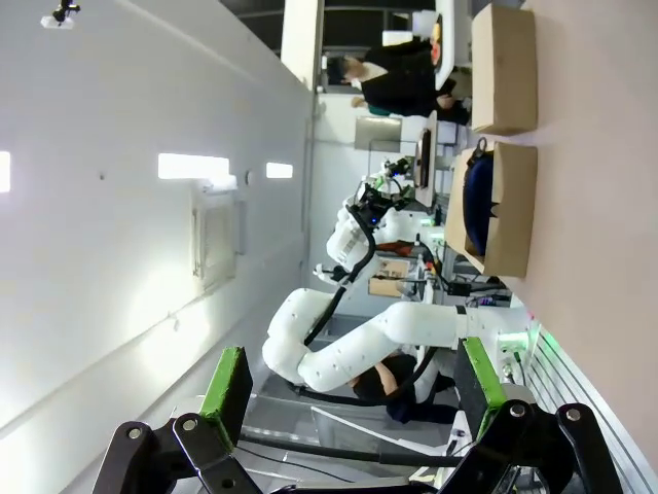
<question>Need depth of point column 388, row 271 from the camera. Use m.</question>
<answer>3.40 metres from the camera.</answer>
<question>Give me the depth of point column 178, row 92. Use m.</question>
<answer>It's 2.34 metres away.</answer>
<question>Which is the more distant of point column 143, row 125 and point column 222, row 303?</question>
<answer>Point column 222, row 303 is farther.</answer>
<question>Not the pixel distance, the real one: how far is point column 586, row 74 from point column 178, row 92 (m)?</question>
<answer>Somewhere around 2.57 metres.</answer>
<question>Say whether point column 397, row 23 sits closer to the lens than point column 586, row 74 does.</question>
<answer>no</answer>
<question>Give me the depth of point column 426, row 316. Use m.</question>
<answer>Roughly 0.89 metres from the viewpoint.</answer>
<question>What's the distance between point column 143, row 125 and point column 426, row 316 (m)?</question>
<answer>approx 2.07 metres</answer>
